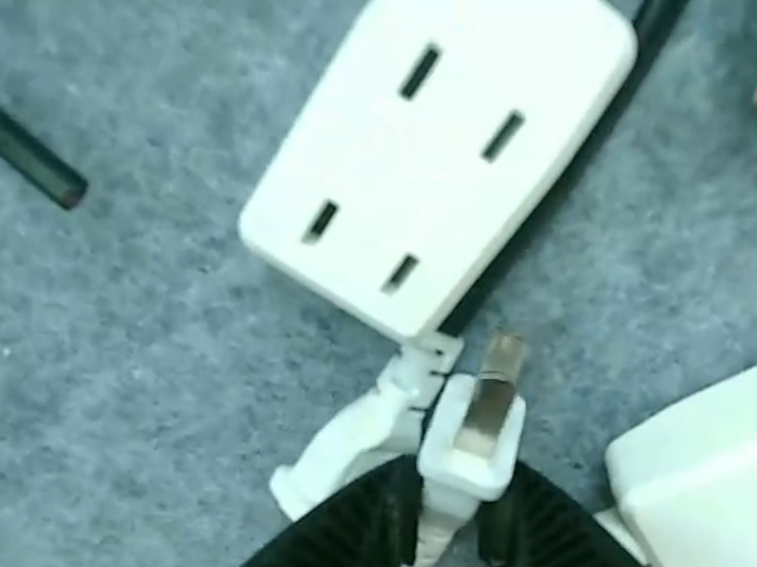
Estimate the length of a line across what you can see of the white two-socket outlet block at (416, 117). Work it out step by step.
Actual size ~ 2.9 cm
Opposite edges: (331, 61), (540, 200)
Size in the image = sqrt((540 - 331)**2 + (200 - 61)**2) = 251 px
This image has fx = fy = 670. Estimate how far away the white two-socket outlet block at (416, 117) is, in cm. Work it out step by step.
Depth = focal length * actual size / size in the image = 670 * 2.9 / 251 = 7.7 cm
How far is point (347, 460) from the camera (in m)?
0.109
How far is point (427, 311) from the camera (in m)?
0.089
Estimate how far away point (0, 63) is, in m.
0.094
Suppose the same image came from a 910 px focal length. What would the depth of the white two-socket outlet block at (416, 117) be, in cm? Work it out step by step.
Depth = focal length * actual size / size in the image = 910 * 2.9 / 251 = 10.5 cm
